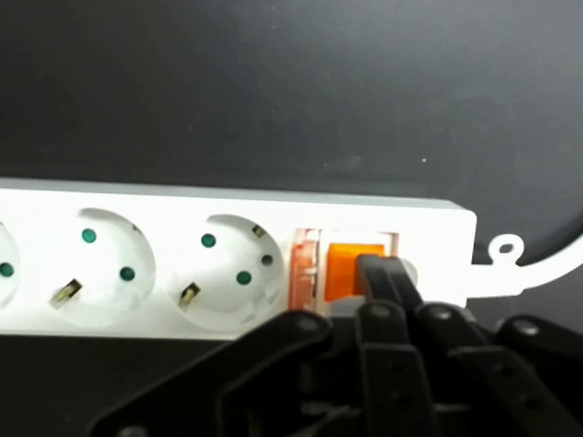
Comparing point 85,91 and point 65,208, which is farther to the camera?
point 85,91

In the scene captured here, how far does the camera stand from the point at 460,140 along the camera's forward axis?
21.5 centimetres

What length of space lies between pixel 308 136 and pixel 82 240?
9.3 cm

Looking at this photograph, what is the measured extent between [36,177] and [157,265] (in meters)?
0.068

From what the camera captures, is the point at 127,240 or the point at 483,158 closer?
the point at 127,240

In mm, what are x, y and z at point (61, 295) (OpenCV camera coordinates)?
(-78, 26, 175)

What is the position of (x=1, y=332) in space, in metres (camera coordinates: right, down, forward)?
(-0.095, 0.038, 0.171)

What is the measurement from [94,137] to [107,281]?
0.056m

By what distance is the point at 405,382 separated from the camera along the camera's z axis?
0.307 ft

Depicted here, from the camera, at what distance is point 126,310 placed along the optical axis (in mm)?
181

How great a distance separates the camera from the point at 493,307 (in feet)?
0.748

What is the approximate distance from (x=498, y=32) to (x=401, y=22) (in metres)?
0.039

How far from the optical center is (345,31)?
204 millimetres

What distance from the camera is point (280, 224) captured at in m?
0.174

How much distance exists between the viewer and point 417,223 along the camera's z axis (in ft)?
0.589

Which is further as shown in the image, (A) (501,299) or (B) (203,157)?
(A) (501,299)

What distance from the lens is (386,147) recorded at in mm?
213

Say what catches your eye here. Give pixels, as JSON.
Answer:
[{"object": "clear reddish cover", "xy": [303, 270]}]
